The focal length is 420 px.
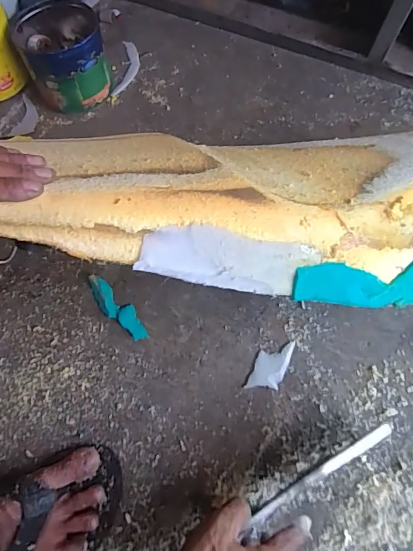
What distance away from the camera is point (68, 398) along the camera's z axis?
616mm

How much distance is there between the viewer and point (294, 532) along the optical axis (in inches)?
19.91

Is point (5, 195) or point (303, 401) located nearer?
point (5, 195)

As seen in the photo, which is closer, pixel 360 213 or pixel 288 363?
pixel 360 213

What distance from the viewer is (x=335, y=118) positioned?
0.77 metres

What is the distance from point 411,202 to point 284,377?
305mm

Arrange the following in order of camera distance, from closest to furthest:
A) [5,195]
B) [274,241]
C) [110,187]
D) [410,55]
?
[5,195]
[110,187]
[274,241]
[410,55]

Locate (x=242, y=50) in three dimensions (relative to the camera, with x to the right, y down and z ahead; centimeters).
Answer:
(7.5, -48.5, 80.5)

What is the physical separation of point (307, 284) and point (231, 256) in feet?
0.26

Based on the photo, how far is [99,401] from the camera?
24.28 inches

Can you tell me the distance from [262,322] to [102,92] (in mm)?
509

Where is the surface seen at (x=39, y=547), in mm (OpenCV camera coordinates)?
(-192, 289, 537)

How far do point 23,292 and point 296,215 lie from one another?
469mm

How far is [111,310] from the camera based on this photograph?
646 mm

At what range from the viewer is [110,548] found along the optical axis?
574 millimetres

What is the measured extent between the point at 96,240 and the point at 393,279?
288 millimetres

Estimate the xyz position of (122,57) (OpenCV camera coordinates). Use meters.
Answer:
(-0.181, -0.471, 0.797)

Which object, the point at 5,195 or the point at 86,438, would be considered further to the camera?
the point at 86,438

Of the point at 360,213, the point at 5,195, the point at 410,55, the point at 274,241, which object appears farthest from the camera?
the point at 410,55

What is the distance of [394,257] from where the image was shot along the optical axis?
1.388 feet

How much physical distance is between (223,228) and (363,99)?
0.61 metres

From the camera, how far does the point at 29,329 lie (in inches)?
25.14

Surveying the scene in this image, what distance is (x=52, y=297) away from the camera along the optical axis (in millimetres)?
653
